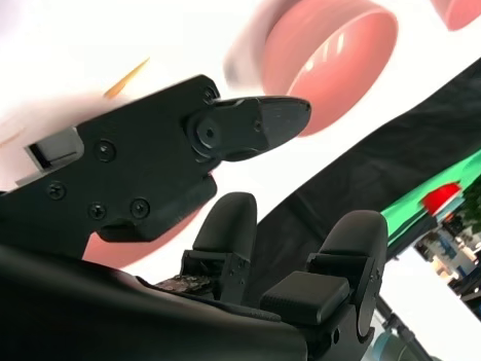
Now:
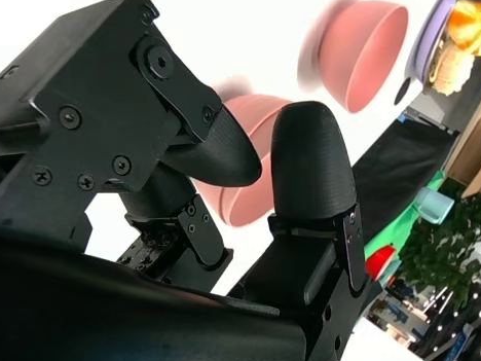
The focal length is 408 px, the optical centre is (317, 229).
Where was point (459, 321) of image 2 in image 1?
out of view
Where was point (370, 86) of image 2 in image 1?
[480, 1]
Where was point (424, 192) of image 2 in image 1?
out of view
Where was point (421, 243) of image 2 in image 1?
out of view
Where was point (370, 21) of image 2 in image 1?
out of view
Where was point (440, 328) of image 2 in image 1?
out of view
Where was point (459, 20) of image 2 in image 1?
out of view
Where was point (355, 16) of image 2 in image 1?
out of view
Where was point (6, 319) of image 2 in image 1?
on the gripper
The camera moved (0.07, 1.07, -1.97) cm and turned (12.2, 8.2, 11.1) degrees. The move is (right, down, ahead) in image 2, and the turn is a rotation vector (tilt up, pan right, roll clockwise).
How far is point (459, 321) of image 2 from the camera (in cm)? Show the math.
Same point in image 1: out of view, so can't triangulate
Estimated depth ≈ 499.3 cm
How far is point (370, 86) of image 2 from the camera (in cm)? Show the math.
Same point in image 1: (480, 1)
Lens distortion: small
Corrected for the turn = (480, 1) rotated by (-12.2, -8.2, -11.1) degrees = (372, 92)
Disparity in y = 92 - 86 = 6 px, too small to triangulate
Estimated depth ≈ 47.2 cm
